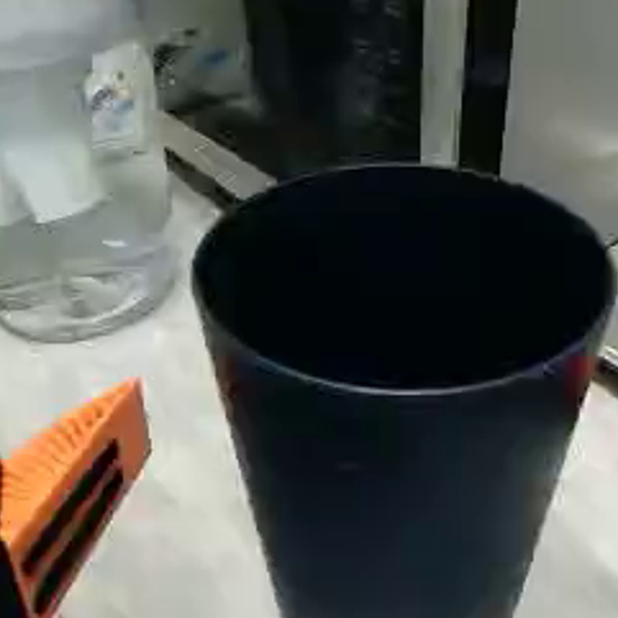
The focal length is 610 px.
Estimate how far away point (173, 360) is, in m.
0.347
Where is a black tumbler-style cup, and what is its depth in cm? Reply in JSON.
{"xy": [401, 316], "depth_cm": 18.5}
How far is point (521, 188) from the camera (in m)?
0.153
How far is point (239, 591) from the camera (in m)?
0.237
